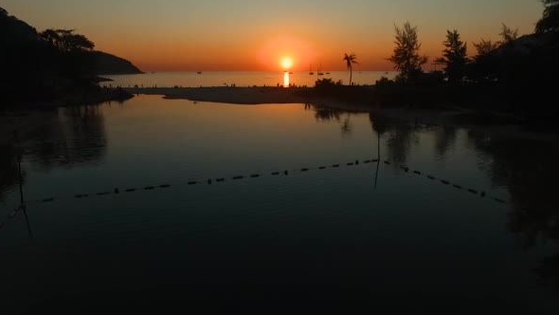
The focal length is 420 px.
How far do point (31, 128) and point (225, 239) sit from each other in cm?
4873

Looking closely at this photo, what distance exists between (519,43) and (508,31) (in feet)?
11.8

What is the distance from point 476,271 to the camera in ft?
53.9

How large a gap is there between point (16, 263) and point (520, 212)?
24.8 m

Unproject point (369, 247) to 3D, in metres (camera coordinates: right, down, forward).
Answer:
(4.03, 4.03, 18.76)

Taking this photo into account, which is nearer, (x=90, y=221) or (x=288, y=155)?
(x=90, y=221)

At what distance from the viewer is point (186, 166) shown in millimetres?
34420

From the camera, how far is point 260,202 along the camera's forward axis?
2514 centimetres

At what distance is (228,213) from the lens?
918 inches

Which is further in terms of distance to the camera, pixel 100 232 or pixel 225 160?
pixel 225 160

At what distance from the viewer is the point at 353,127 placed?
58.7 meters

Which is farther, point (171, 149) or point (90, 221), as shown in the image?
point (171, 149)

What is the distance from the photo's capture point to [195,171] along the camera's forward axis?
3277cm

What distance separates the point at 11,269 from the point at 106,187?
11.8m

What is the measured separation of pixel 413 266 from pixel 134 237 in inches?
506

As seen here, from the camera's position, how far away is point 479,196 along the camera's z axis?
84.7 ft

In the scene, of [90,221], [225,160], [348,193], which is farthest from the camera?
[225,160]

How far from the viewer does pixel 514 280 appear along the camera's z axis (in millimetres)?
15692

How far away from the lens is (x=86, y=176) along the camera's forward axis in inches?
1241

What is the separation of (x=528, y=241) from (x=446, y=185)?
9690 millimetres

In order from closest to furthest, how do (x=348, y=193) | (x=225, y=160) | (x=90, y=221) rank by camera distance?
(x=90, y=221), (x=348, y=193), (x=225, y=160)

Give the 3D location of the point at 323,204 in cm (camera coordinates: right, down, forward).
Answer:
(262, 279, 2476)

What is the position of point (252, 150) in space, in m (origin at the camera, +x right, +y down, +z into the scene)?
(-2.67, -0.70, 41.21)
